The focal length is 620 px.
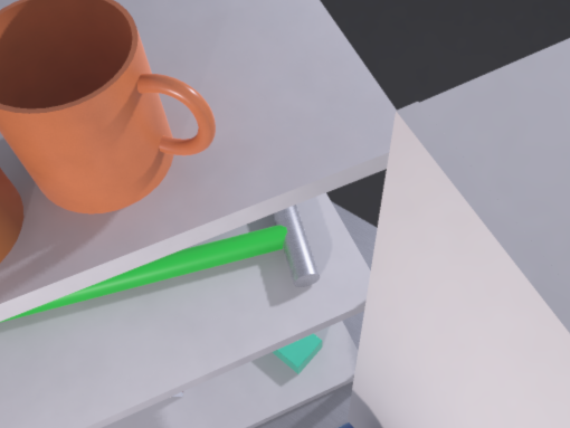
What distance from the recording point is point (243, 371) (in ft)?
2.697

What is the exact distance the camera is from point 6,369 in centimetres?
58.7

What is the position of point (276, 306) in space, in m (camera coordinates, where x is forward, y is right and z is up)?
(0.606, -0.008, -0.091)

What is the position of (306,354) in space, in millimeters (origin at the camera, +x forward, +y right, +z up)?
(799, 28, -183)

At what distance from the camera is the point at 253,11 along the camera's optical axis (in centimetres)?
46.9

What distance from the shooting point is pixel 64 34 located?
371 mm

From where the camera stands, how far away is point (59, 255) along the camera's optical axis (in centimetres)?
36.7

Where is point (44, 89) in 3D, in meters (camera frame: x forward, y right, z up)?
(0.392, -0.149, 0.077)

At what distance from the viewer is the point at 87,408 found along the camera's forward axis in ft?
1.848

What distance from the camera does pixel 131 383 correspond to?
0.573 m

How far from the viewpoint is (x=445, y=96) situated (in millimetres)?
253

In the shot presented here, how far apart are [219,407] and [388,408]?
14.50 inches

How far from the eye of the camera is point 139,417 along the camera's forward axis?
79.8 centimetres

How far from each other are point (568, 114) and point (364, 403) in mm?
389

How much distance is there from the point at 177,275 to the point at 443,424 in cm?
32.8
